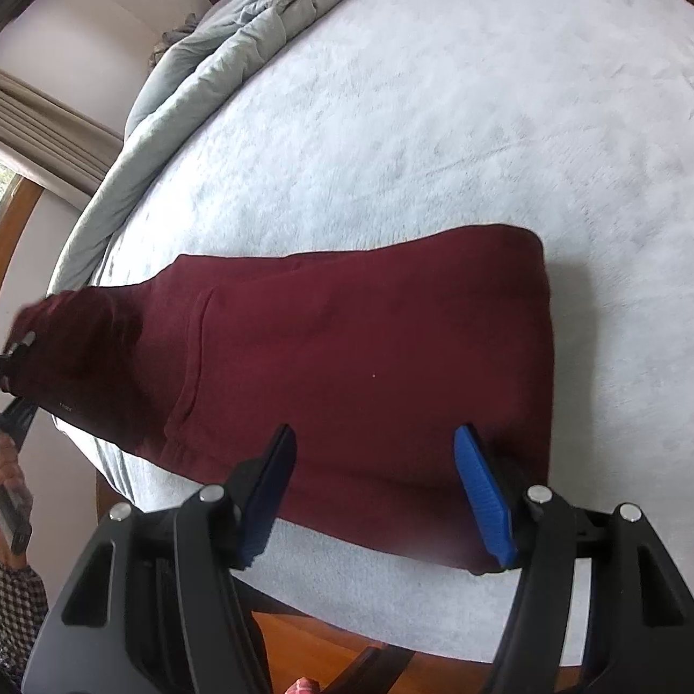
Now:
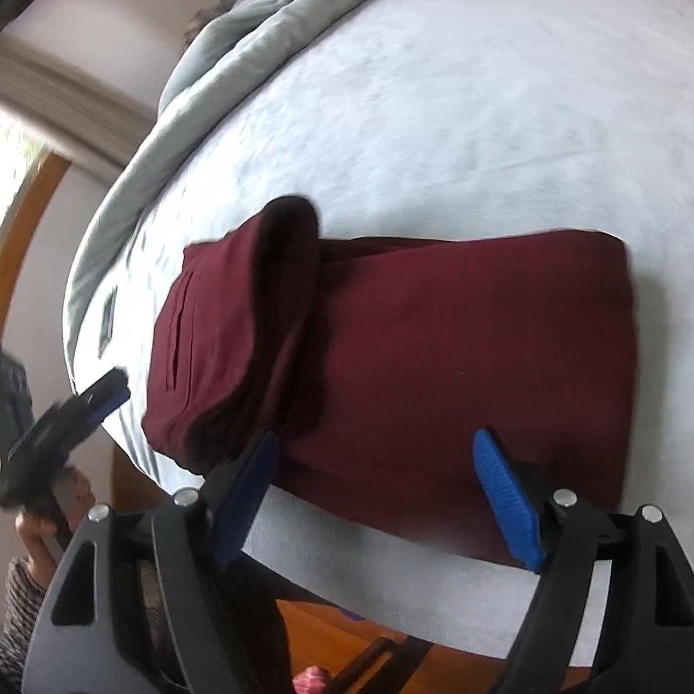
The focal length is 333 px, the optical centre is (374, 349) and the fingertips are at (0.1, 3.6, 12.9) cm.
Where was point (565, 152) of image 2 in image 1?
[489, 150]
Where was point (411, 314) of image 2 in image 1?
[324, 324]
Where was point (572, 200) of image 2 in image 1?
[491, 197]
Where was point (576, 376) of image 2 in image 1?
[482, 372]
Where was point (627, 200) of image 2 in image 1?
[549, 190]
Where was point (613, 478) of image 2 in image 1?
[537, 474]
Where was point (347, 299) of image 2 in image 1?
[271, 313]
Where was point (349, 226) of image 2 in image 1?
[286, 245]
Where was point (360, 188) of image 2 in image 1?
[298, 207]
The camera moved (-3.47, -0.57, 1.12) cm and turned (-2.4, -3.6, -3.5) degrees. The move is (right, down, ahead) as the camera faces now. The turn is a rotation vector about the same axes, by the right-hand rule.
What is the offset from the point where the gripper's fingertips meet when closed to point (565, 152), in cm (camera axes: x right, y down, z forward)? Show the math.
Match in image 1: (489, 150)
Lens distortion: too large to triangulate
Depth ≈ 19.1 cm
Right of the camera ≈ 14.8 cm
Down from the camera ≈ -15.2 cm
From the fingertips = (right, down, depth) − fingertips = (14.8, -15.2, 19.1) − (0.1, 3.6, 12.9) = (14.7, -18.8, 6.2) cm
Would the fingertips close on that exact spot? no
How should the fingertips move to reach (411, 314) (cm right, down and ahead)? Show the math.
Match in image 1: (324, 324)
Lens distortion: small
Without the rotation = (324, 324) rotated by (2.4, 3.6, 3.5) degrees = (347, 308)
Shift in x = 347 − 411 = -64 px
Pixels from centre = 347 − 374 = -27 px
Depth = (focal length × move right − pixels from centre × move ahead) ÷ shift = (333 × (-3.47) − (-27) × 1.12) ÷ (-64) = (-1155.51 − (-30.24)) ÷ (-64) = -1125.27 ÷ (-64) = 17.6 cm
Right of the camera = (x − centre x) × depth ÷ focal length = (411 − 374) × 17.6 ÷ 333 = 2.0 cm
Down from the camera = (y − centre y) × depth ÷ focal length = (314 − 349) × 17.6 ÷ 333 = -1.8 cm
From the fingertips = (right, down, depth) − fingertips = (2.0, -1.8, 17.6) − (0.1, 3.6, 12.9) = (1.9, -5.4, 4.7) cm
Would the fingertips close on that exact spot? no
